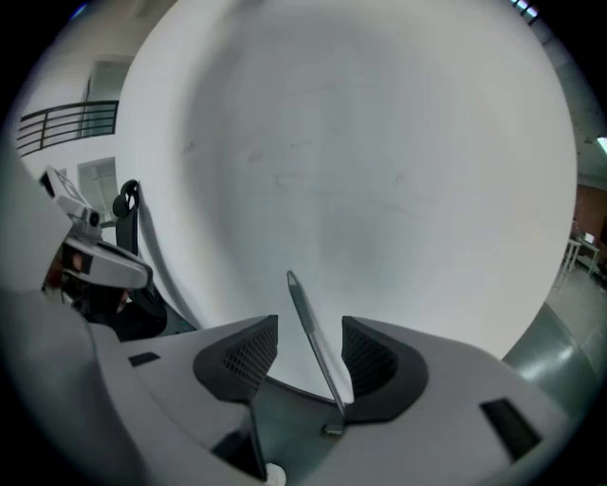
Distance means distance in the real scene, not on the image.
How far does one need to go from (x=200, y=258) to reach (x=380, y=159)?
1.561 ft

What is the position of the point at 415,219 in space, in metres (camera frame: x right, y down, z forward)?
(0.129, -0.029, 0.142)

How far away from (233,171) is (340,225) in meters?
0.200

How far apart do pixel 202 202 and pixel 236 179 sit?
0.430 feet

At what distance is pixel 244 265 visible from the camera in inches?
11.32

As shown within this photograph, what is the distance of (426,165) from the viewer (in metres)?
0.117

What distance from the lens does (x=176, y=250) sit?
43.2 centimetres

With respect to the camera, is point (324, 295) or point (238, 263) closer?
point (324, 295)

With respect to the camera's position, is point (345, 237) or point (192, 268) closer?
point (345, 237)

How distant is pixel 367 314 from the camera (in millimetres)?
213

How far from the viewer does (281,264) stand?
24.5cm

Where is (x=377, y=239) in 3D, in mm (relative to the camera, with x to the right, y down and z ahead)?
(91, -6, 169)

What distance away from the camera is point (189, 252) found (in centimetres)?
38.8

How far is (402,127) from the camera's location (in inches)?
4.39

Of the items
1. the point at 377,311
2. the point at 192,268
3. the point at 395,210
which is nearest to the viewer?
the point at 395,210

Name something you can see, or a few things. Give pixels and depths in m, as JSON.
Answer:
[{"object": "broom handle", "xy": [303, 306], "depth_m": 0.251}]

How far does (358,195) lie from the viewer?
15.9cm

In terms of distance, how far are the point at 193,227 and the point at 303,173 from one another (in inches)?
13.26
